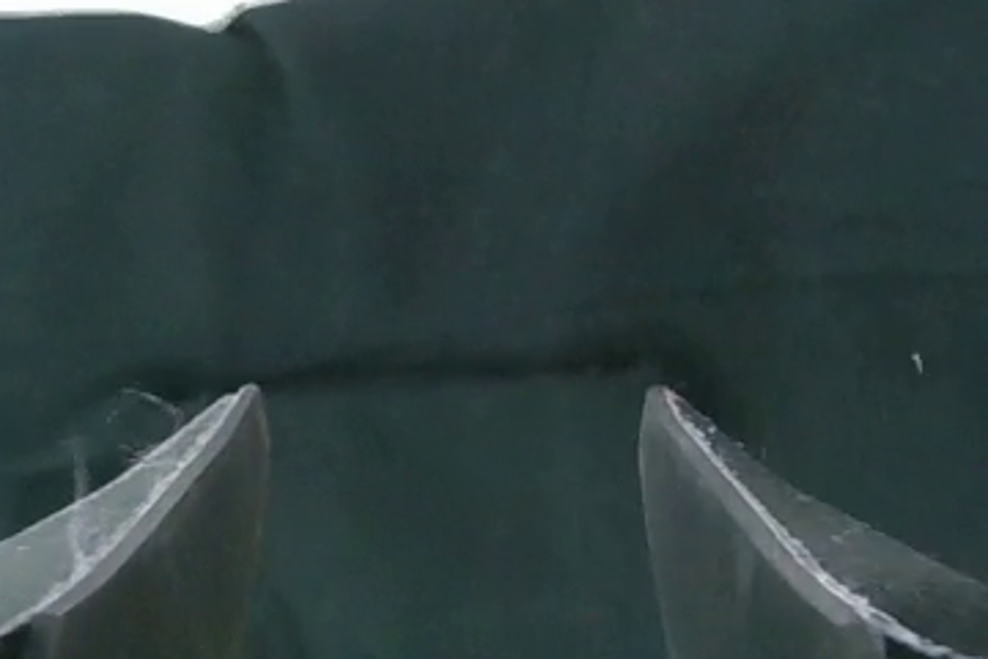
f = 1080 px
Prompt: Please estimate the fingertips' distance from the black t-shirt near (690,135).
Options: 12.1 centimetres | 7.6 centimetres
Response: 12.1 centimetres

